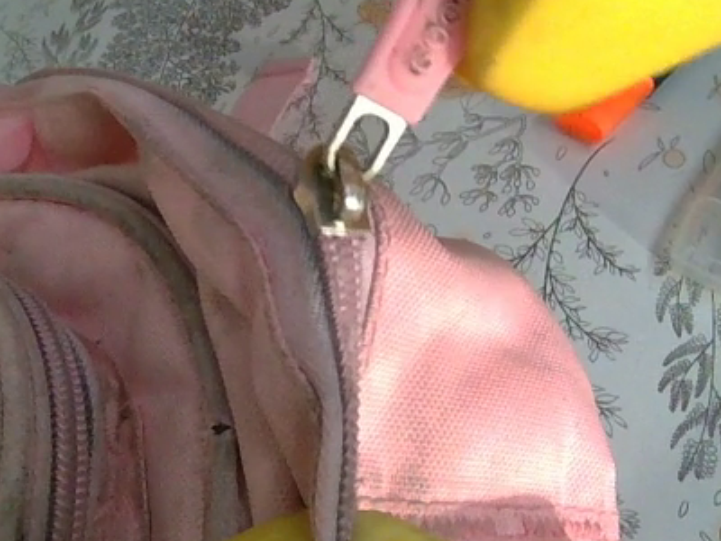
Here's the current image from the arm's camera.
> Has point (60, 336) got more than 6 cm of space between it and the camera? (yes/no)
Yes.
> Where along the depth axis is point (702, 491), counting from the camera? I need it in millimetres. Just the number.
215
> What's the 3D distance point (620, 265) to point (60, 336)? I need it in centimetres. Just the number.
20.4
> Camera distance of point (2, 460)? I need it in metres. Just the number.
0.100
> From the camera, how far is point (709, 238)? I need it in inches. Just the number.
9.6
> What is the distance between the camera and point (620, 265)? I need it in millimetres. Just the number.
258
